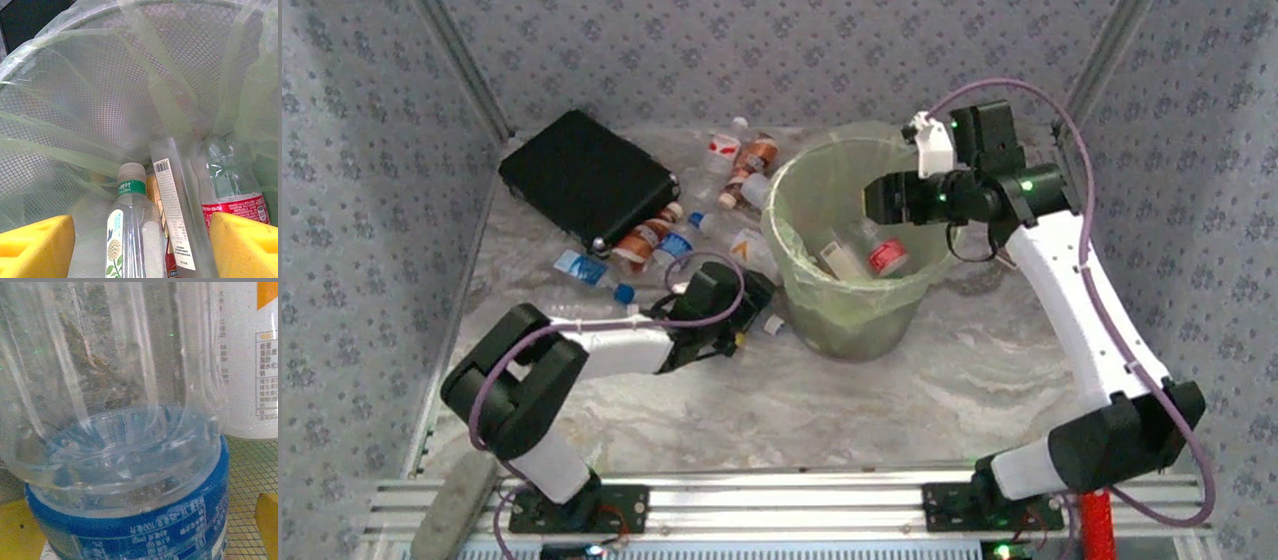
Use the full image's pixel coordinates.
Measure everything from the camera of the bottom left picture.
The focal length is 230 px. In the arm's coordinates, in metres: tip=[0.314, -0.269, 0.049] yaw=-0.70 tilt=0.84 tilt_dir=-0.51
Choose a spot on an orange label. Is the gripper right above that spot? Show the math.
Orange label: at (268, 292)
Where the gripper would land: (151, 506)
Offset right in the image ≈ 0.038 m
Offset up in the image ≈ 0.080 m
Image right, in the arm's axes = (cos(yaw), sin(yaw)) = (cos(-0.70), sin(-0.70)) = (0.765, -0.644)
Image up, in the arm's axes = (-sin(yaw), cos(yaw)) = (0.644, 0.765)
Move = offset right × image right + offset up × image up = 0.038 × (0.765, -0.644) + 0.080 × (0.644, 0.765) = (0.081, 0.037) m
Target = tip + move = (0.314, -0.269) + (0.081, 0.037) = (0.395, -0.232) m
Length of the move = √(0.081² + 0.037²) = 0.089 m
Lined up (within 0.02 m)? 0.089 ≥ 0.02, so no
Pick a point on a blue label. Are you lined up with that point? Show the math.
Blue label: at (134, 525)
Where the gripper would land: (151, 506)
Offset right in the image ≈ -0.029 m
Offset up in the image ≈ 0.022 m, after correcting for the viewing angle (in raw pixels, the point is below the landing spot)
Image right, in the arm's axes = (cos(yaw), sin(yaw)) = (cos(-0.70), sin(-0.70)) = (0.765, -0.644)
Image up, in the arm's axes = (-sin(yaw), cos(yaw)) = (0.644, 0.765)
Move = offset right × image right + offset up × image up = -0.029 × (0.765, -0.644) + 0.022 × (0.644, 0.765) = (-0.008, 0.036) m
Target = tip + move = (0.314, -0.269) + (-0.008, 0.036) = (0.306, -0.233) m
Length of the move = √((-0.008)² + 0.036²) = 0.037 m
Lined up (within 0.02 m)? 0.037 ≥ 0.02, so no
